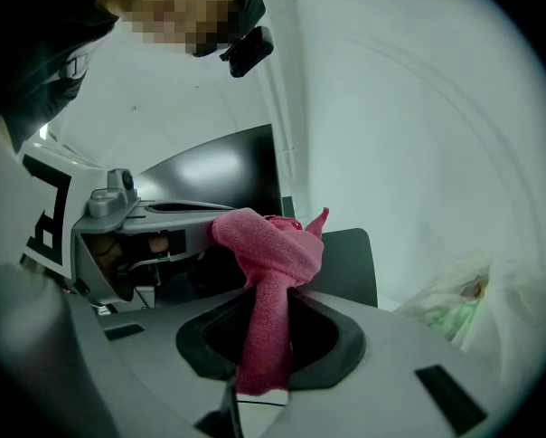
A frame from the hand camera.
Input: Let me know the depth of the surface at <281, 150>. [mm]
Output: It's 2220 mm away.
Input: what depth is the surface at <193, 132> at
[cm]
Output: Depth: 219.9 cm.
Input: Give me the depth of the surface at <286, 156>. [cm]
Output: Depth: 237.4 cm.
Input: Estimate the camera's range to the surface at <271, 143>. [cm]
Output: About 23.4 cm from the camera.
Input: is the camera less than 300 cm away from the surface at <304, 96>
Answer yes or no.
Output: Yes
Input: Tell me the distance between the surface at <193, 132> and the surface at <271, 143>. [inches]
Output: Around 115.5 in, point to point.
